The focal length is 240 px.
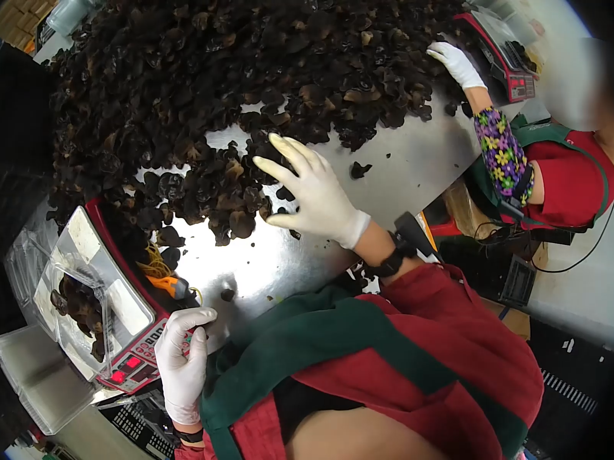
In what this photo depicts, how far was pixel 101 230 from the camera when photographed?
0.855ft

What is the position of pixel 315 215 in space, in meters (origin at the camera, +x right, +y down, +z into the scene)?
(0.012, -0.020, 0.323)

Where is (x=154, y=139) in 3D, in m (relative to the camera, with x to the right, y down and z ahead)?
(-0.242, -0.146, 0.300)

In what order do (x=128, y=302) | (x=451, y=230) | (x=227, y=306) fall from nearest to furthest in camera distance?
(x=128, y=302) < (x=227, y=306) < (x=451, y=230)

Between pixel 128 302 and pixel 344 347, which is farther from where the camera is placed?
pixel 128 302

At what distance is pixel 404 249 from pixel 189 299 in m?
0.36

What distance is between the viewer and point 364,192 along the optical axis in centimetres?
40.7

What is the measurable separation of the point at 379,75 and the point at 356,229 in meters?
0.26

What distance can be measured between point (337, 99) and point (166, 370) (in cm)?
46.4

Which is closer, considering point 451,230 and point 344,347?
point 344,347

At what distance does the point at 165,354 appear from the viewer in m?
0.20

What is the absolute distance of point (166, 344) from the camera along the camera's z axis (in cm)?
20.2

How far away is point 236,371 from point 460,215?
0.90 metres

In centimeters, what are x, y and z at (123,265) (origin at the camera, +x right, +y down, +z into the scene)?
(-27.0, 5.5, 27.0)

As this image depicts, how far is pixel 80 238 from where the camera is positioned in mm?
237

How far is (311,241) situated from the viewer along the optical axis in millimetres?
396

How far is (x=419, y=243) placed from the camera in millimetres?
315

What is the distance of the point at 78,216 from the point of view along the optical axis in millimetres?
233

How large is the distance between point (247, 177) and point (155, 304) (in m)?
0.24

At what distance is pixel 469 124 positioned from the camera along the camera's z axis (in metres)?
0.44

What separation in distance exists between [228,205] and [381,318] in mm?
265

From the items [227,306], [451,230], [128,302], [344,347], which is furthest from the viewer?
[451,230]
